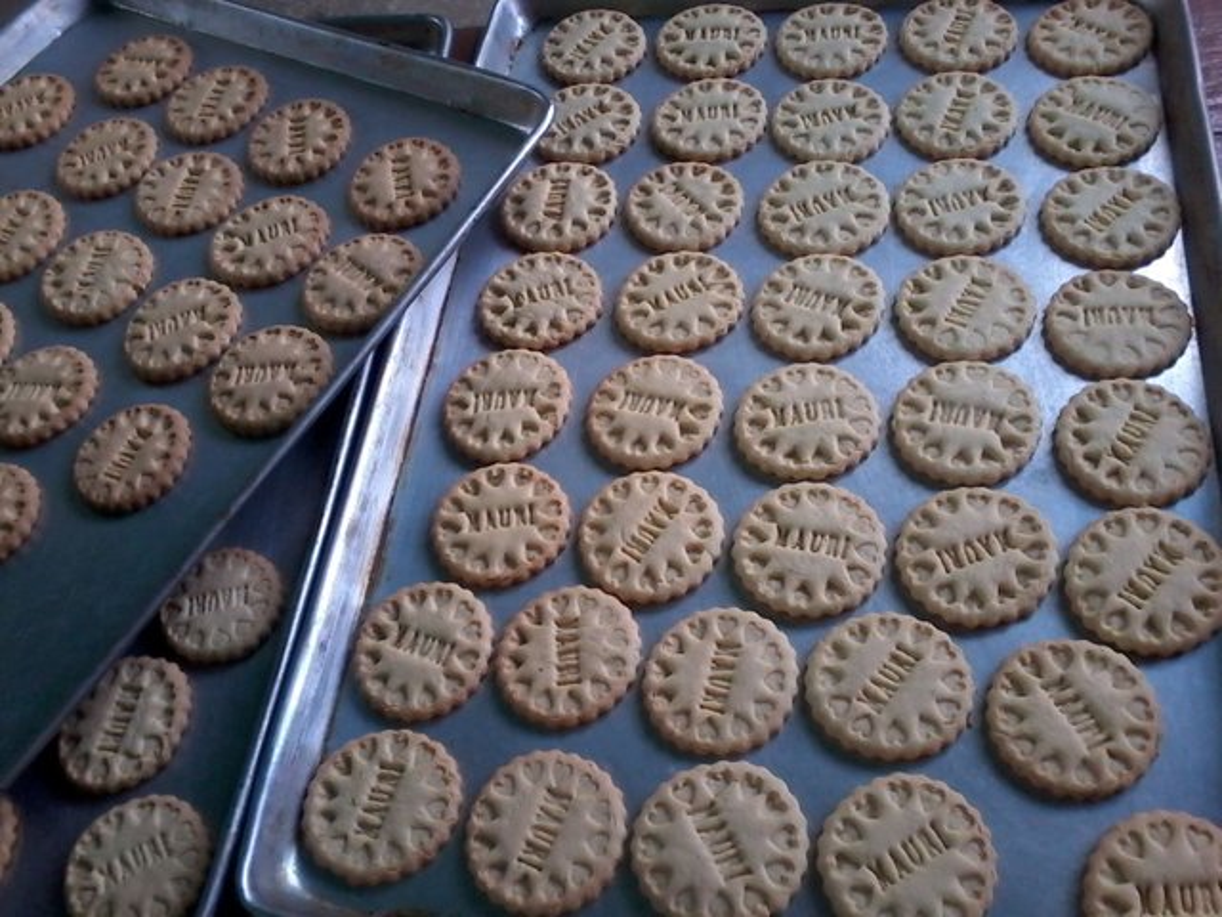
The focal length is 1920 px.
Q1. How far does the pale dough cookie at pixel (1074, 719) lie from the point of view of this shot? No need to be exact. Say it as you would aloud.
A1. Sixty-six centimetres

Q2. Next, the distance between the spot at (415, 514) and the pale dough cookie at pixel (1074, 719). No need to be exact. Say it as you would aloud.
A2. Twenty-seven centimetres

Q3. Quick one: depth of the spot at (415, 514)? No need to be exact. Say it as you would aloud.
A3. Seventy-six centimetres

Q4. Give the depth of the spot at (736, 572) relative to the camera. No need to be exact. Say it as you would aloud.
A4. Seventy-two centimetres

